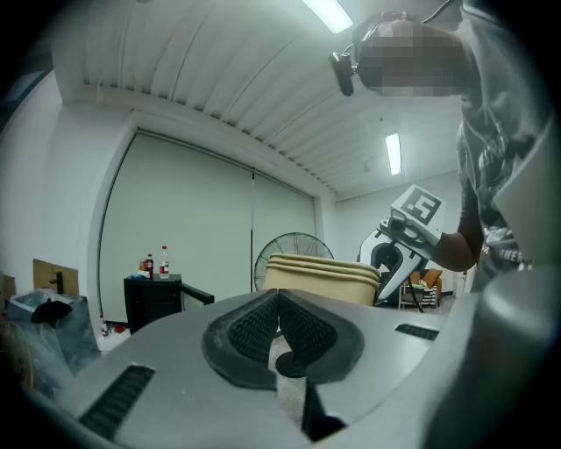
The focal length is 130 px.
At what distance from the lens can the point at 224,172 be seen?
1.564m

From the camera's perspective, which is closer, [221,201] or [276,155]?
[221,201]

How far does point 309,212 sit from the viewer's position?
2.714 m

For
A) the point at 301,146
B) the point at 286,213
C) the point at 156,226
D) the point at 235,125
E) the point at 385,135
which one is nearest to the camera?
the point at 156,226

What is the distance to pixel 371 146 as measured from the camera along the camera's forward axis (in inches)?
65.66

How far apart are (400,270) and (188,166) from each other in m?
1.791

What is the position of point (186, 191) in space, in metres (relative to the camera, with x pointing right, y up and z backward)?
(-0.997, 0.353, -1.217)

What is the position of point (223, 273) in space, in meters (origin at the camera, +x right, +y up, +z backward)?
(-0.626, -0.535, -1.345)

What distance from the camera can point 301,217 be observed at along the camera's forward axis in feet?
8.089

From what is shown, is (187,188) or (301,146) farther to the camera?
(301,146)

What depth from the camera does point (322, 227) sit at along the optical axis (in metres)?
2.660

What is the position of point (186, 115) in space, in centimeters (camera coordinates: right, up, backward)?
(-103.3, 121.0, -102.3)

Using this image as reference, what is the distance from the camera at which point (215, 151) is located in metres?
1.480

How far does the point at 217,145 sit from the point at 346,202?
296.6 cm

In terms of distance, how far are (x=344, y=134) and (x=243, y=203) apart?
170.2 cm

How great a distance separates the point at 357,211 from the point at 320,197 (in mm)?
969

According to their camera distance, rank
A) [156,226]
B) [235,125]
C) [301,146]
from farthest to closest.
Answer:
[301,146] > [235,125] > [156,226]

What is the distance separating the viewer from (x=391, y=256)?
17.3 cm

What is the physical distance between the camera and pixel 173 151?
1138mm

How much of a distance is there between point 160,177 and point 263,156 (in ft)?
4.305

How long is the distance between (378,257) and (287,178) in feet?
7.264

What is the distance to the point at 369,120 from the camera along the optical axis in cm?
124.7

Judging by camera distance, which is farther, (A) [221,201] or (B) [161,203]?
(A) [221,201]
